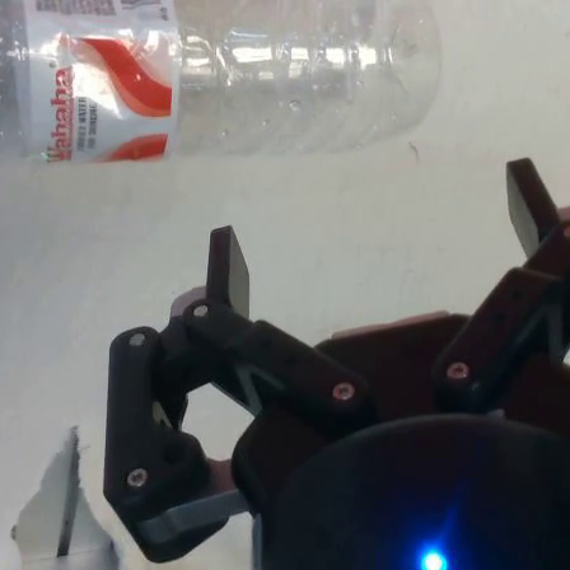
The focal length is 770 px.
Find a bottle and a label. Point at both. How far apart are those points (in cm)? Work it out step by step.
Bottle: at (286, 76), depth: about 27.5 cm
Label: at (106, 90), depth: about 25.3 cm
Gap across the image: about 6.0 cm
Depth gap = 27.5 - 25.3 = 2.2 cm
Distance = sqrt(gap across the image^2 + depth gap^2) = sqrt(6.0^2 + 2.2^2) = 6.4 cm
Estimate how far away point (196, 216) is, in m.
0.387
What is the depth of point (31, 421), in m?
0.460
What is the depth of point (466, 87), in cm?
38.3
